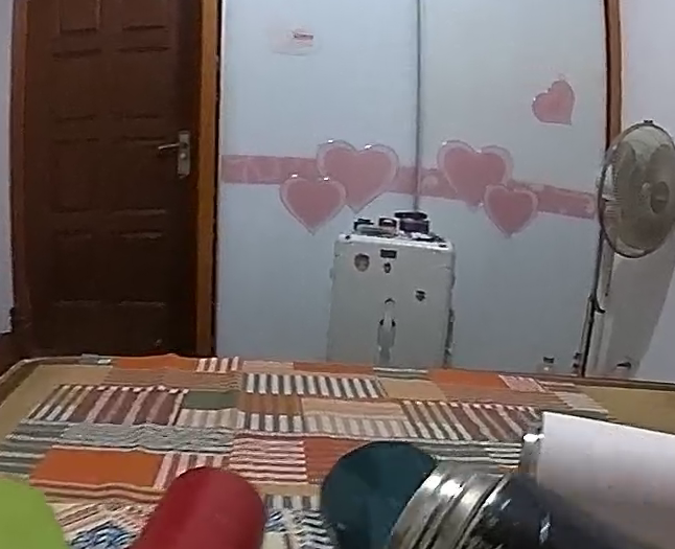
The estimated distance from the teal cup at <365, 497> to the standing fan at <643, 182> is 1.9 metres.
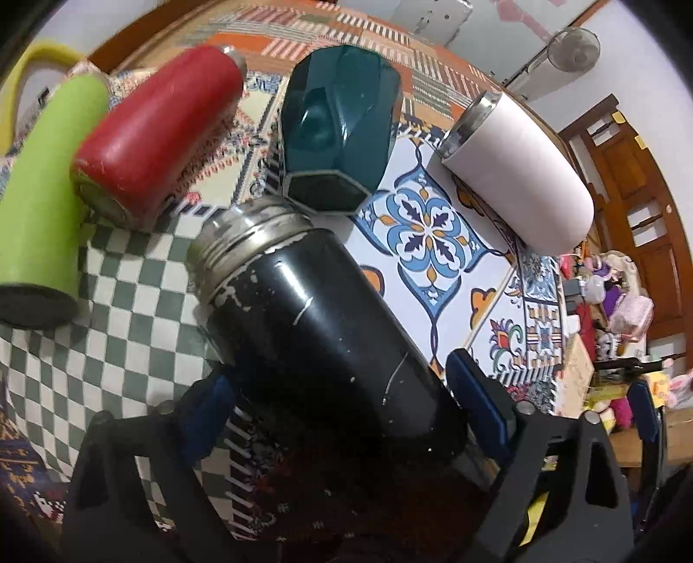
The estimated distance from the black flask at <321, 338> to point <354, 231> is 0.1 metres.
